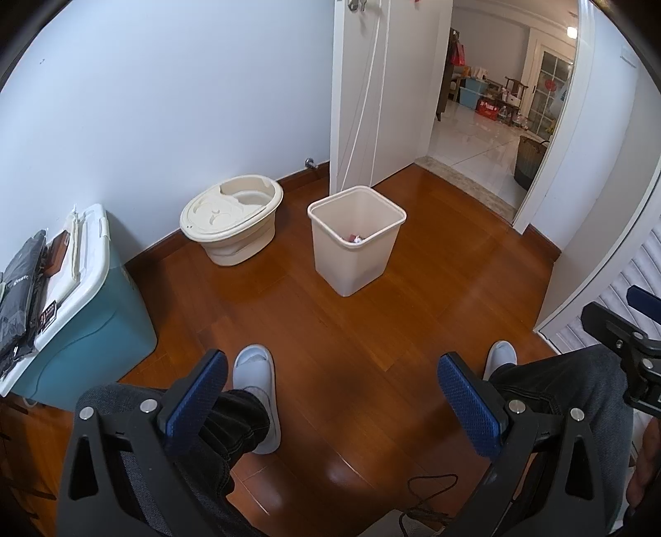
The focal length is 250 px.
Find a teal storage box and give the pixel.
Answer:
[82,314]

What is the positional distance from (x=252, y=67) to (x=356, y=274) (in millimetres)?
831

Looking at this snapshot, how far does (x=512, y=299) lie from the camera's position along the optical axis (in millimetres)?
834

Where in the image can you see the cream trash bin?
[357,239]

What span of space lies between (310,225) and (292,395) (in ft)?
2.202

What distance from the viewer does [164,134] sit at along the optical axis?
2.015 ft

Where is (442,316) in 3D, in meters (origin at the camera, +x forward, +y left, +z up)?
(0.787, -0.379, -0.121)

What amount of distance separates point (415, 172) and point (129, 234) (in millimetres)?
1509

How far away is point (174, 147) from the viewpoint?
67.3 cm

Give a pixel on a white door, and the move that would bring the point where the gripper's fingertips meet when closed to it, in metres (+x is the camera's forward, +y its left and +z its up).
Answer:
(371, 103), offset (0.693, -0.168, 0.736)

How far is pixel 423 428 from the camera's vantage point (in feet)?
1.873

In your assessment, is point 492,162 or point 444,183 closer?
point 444,183

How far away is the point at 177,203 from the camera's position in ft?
2.704

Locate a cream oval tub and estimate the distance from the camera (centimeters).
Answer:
(231, 221), 75.1 centimeters

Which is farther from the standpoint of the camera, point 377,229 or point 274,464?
point 377,229

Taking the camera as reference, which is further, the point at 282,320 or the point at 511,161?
the point at 511,161

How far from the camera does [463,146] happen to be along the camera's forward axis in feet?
5.992

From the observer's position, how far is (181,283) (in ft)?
2.752

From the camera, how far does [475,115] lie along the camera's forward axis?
9.637 feet

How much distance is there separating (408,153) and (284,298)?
3.736ft

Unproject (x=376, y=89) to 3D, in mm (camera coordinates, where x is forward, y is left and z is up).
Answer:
(793, -188, 755)
